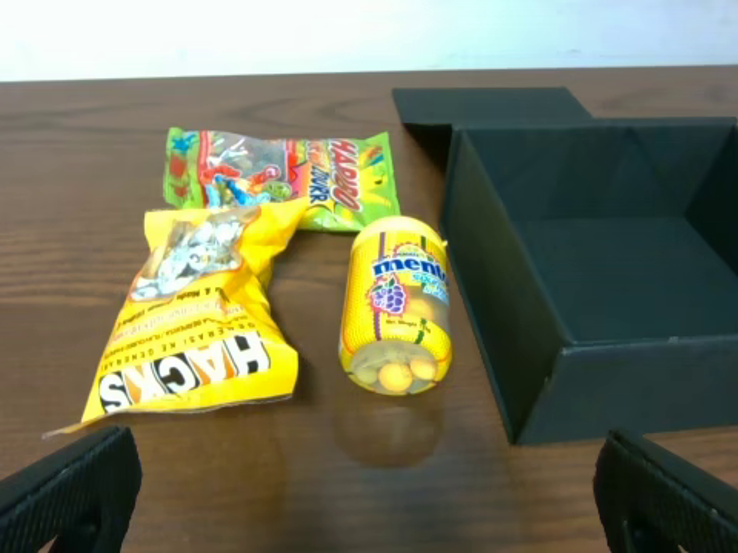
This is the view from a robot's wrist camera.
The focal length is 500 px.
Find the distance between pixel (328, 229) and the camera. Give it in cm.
I'd say 35.9 centimetres.
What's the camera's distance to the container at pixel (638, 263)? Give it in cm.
It's roughly 35.1 centimetres from the lens.
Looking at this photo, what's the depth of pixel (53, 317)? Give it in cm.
The camera is 29.8 centimetres from pixel (53, 317).
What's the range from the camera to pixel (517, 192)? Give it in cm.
Approximately 36.0 centimetres.
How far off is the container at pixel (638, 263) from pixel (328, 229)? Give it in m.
My estimate is 0.220 metres.
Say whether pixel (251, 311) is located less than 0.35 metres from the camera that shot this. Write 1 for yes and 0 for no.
1
